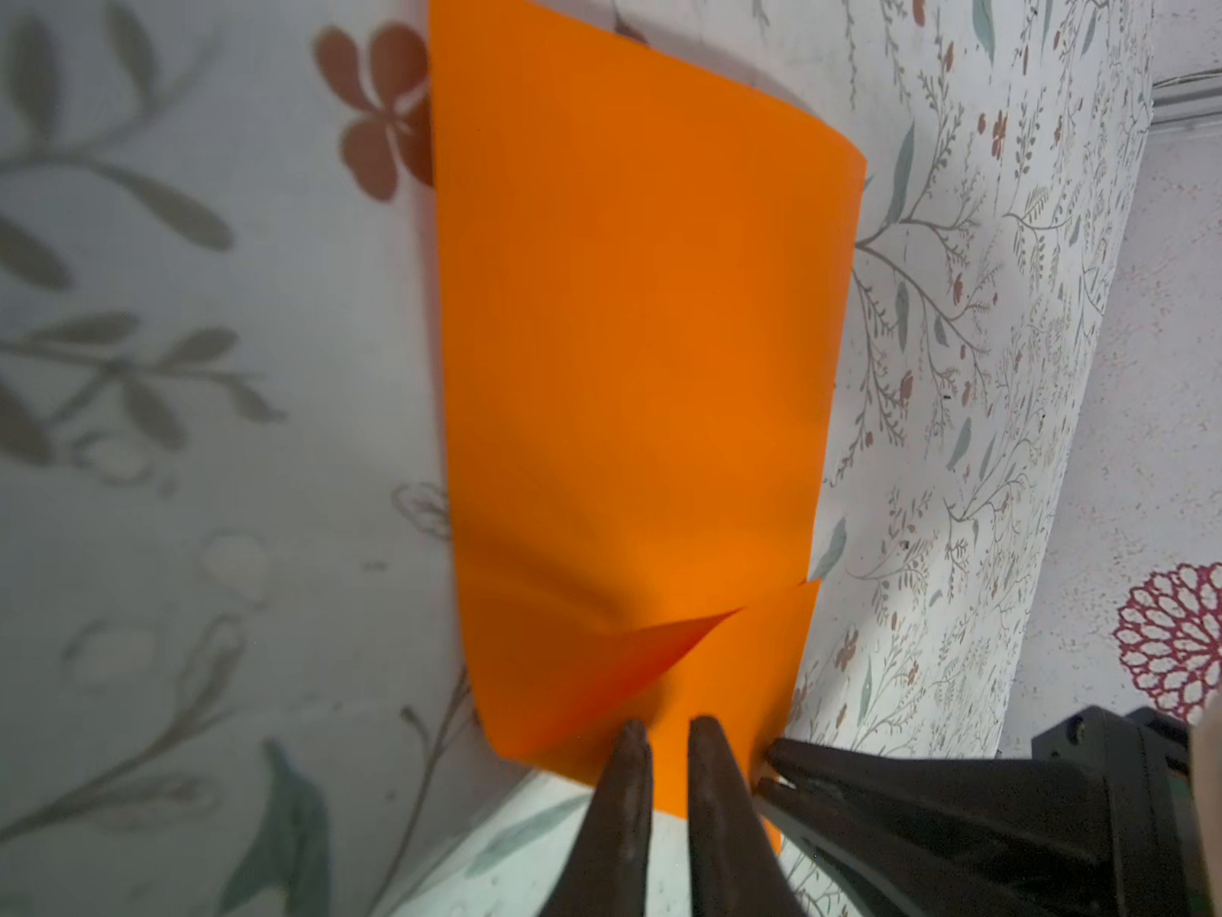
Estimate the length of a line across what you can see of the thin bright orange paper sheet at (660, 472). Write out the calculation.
Actual span ≈ 14.7 cm
Edge pixels: (645, 47), (672, 812)
Span in the image = √((672 - 645)² + (812 - 47)²) = 765 px
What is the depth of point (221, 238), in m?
0.050
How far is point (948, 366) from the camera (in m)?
0.216
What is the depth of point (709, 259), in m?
0.097
